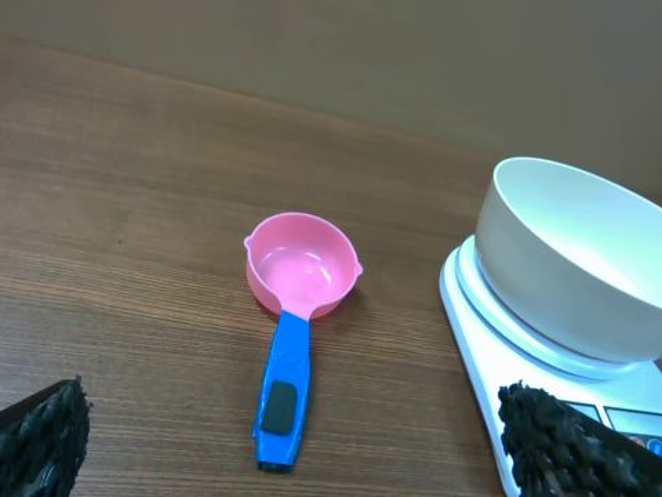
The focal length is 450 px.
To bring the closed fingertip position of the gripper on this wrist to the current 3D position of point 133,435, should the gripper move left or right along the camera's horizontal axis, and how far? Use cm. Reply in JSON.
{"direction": "left", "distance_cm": 8.7}

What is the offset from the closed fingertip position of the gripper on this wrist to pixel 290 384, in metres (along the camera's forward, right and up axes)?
(0.138, -0.015, -0.037)

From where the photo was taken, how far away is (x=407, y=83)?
567 millimetres

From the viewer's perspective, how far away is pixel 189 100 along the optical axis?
0.495m

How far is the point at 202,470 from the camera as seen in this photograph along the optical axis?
20.3 centimetres

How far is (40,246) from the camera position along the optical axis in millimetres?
274

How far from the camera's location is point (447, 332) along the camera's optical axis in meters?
0.326

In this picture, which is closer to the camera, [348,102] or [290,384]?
[290,384]

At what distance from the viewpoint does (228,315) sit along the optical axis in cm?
27.8

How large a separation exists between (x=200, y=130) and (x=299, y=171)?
0.111 metres

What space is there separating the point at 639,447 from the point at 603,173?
0.703 m

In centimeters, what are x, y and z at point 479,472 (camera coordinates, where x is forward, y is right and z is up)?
(24.6, 8.0, -12.2)

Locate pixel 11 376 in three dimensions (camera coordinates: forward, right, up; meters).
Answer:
(0.208, -0.155, -0.062)

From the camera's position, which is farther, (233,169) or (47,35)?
(47,35)

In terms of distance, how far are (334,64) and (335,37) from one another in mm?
30

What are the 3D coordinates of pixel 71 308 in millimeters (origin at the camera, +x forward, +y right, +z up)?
(246, -148, -34)

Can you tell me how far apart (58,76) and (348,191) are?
1.074 ft

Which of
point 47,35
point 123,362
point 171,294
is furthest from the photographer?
point 47,35

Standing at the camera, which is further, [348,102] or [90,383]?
[348,102]

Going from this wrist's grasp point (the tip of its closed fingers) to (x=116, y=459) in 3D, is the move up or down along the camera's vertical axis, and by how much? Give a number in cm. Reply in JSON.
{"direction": "down", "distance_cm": 6.1}

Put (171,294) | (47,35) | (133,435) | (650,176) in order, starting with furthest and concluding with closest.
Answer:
(650,176) > (47,35) > (171,294) > (133,435)

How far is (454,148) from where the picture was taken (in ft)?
1.992

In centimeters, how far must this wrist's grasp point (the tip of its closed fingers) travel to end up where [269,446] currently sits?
13.4

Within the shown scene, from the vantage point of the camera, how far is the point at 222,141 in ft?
1.458

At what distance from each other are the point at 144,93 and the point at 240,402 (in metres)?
0.383

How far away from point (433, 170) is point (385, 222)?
6.08 inches

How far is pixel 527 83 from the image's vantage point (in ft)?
1.890
